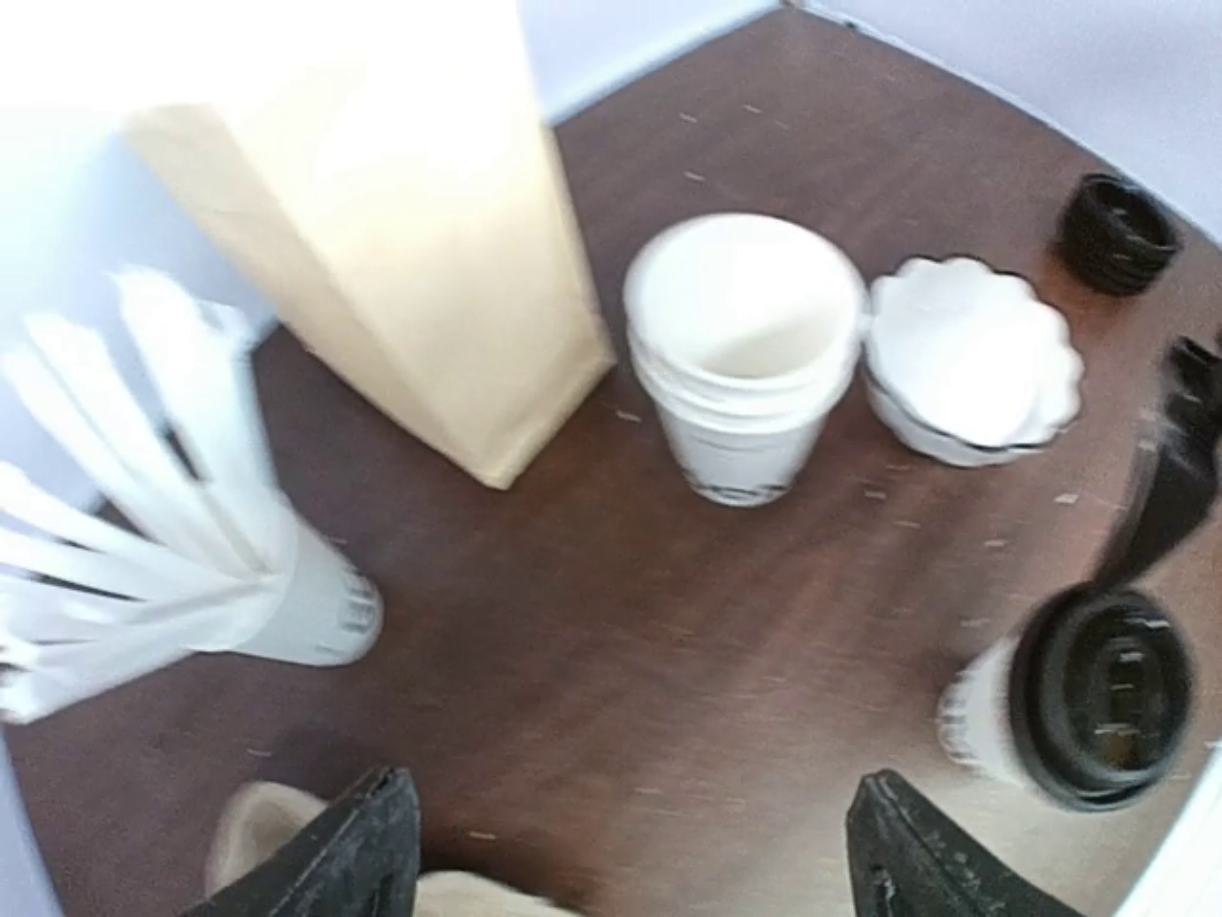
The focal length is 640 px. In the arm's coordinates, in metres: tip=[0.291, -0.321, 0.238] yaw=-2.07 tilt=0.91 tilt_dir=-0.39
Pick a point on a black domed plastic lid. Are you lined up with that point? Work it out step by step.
Black domed plastic lid: at (1100, 677)
Where the gripper would land if lowered vertically: (699, 791)
Offset right in the picture ≈ 0.144 m
Offset up in the picture ≈ 0.023 m
Picture right, in the arm's axes = (cos(yaw), sin(yaw)) = (cos(-2.07), sin(-2.07)) = (-0.479, -0.878)
Picture up, in the arm's axes = (-sin(yaw), cos(yaw)) = (0.878, -0.479)
Move = offset right × picture right + offset up × picture up = 0.144 × (-0.479, -0.878) + 0.023 × (0.878, -0.479) = (-0.049, -0.137) m
Target = tip + move = (0.291, -0.321) + (-0.049, -0.137) = (0.242, -0.458) m
Distance to move = √((-0.049)² + (-0.137)²) = 0.145 m
Lined up (within 0.02 m)? 0.145 ≥ 0.02, so no
